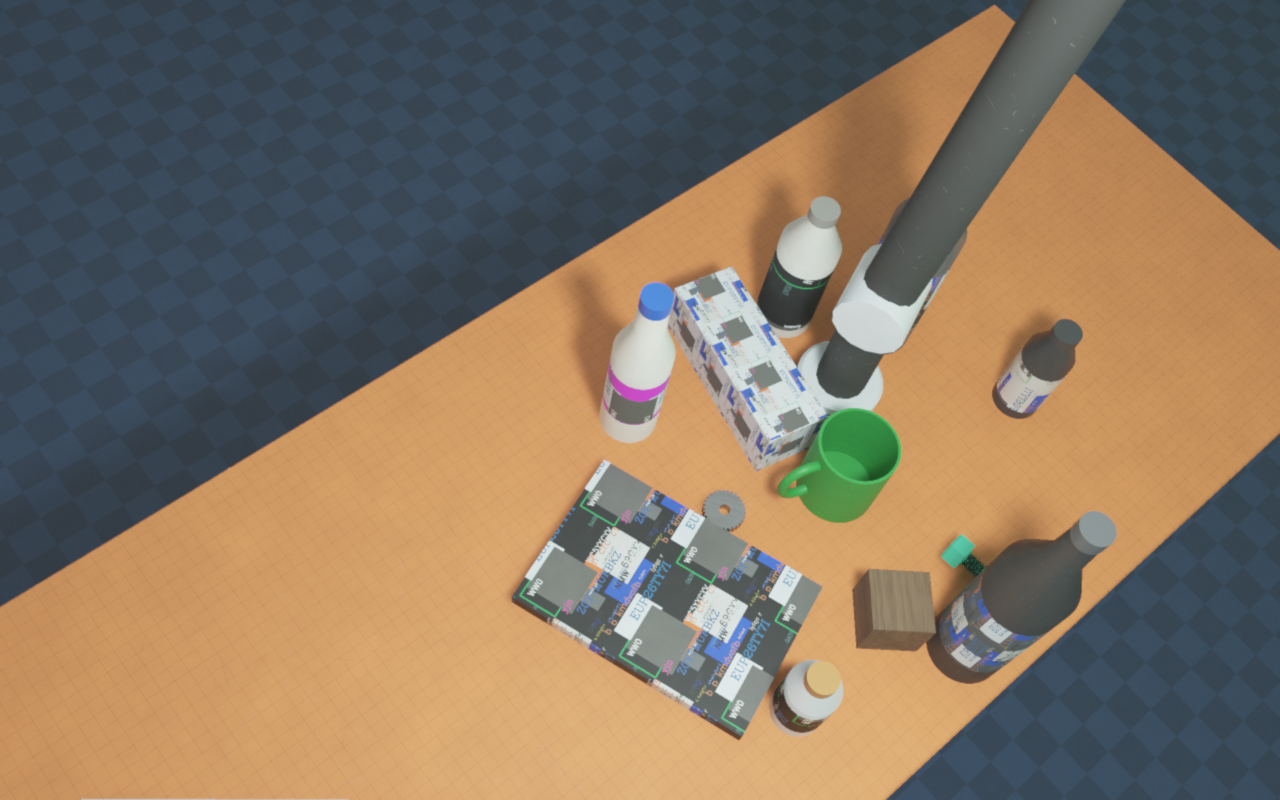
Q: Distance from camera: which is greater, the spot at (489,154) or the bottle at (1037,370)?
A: spot at (489,154)
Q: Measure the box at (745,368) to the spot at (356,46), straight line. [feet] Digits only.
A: 4.6
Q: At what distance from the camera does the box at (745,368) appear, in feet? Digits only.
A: 4.2
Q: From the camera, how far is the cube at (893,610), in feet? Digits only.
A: 3.9
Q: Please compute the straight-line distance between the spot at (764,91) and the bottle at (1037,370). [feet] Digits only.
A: 4.2
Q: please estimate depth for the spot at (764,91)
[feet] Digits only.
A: 7.9
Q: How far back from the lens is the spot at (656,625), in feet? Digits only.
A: 3.9
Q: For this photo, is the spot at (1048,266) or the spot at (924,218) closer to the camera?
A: spot at (924,218)
